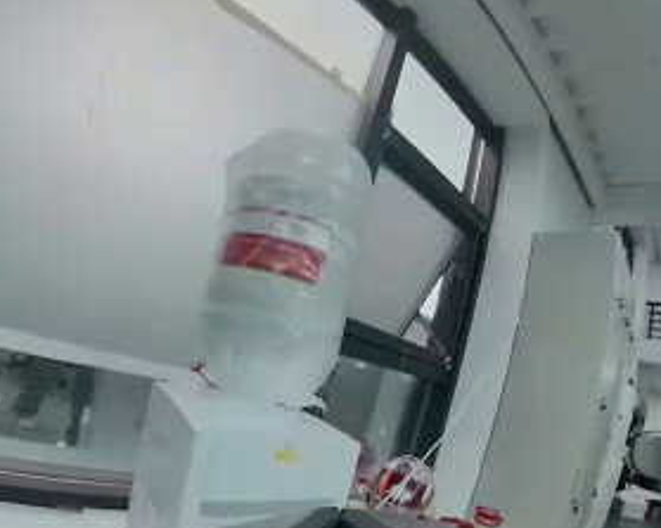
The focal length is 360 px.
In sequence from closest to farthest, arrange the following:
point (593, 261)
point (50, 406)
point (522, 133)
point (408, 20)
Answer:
point (50, 406) → point (593, 261) → point (408, 20) → point (522, 133)

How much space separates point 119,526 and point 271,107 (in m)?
1.323

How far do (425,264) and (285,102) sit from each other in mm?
976

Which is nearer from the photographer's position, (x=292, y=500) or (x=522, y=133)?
(x=292, y=500)

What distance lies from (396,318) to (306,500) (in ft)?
3.965

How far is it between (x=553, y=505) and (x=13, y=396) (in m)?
1.896

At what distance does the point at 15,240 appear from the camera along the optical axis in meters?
0.734

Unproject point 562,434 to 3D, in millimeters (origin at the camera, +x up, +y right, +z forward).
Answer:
(-667, 963, 1196)

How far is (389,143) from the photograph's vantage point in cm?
143.7

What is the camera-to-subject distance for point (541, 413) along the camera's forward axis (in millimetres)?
1291

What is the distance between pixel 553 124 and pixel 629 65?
0.555m

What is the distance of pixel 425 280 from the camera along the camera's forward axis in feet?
5.710

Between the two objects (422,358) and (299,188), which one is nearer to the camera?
(299,188)

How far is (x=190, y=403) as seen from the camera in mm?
471

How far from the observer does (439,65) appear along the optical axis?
176.9 centimetres

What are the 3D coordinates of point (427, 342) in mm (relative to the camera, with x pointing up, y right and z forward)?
(-389, 495, 1745)

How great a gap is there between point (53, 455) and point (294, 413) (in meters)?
0.796

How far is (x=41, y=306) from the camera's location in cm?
76.1

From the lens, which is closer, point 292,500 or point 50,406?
point 292,500

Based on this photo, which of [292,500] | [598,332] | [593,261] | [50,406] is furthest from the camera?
[593,261]

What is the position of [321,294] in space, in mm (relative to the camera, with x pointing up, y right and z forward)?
(-47, -15, 549)

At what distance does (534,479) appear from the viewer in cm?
118.4

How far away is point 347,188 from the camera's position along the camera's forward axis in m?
0.593
